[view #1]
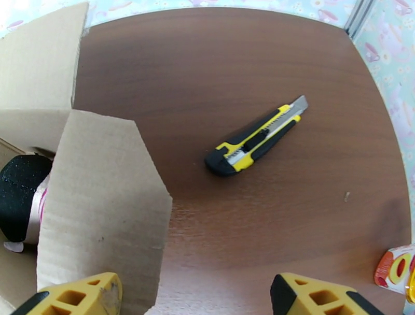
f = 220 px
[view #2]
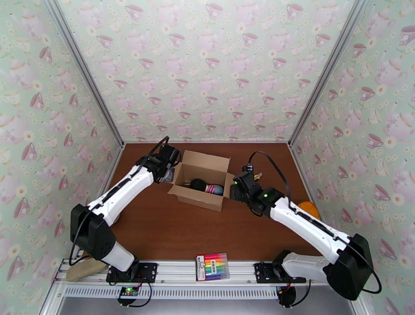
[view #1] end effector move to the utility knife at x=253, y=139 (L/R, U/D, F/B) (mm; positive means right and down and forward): [+61, -5, +184]
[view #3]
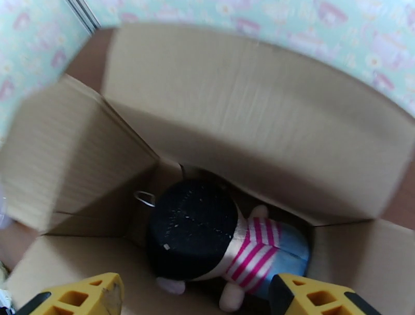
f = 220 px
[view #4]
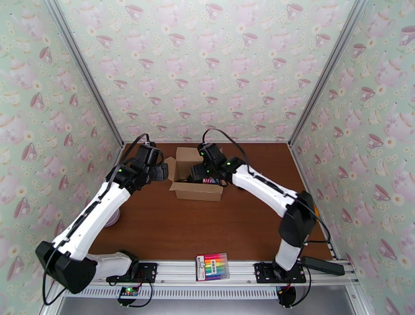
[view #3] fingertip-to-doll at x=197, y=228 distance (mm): 102
